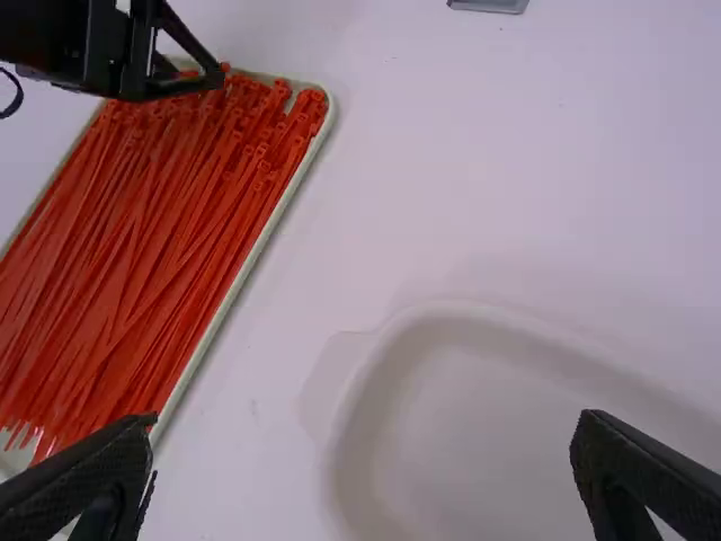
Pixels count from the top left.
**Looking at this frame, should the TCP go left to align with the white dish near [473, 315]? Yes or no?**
no

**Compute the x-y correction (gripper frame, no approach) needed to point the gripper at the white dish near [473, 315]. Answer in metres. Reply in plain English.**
In gripper coordinates, pointing the fingers straight at the white dish near [473, 315] calls for a shift of 0.057 metres to the right and 0.047 metres down.

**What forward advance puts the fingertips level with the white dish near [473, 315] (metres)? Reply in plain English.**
The gripper's remaining advance to be level with the white dish near [473, 315] is 0.130 metres.

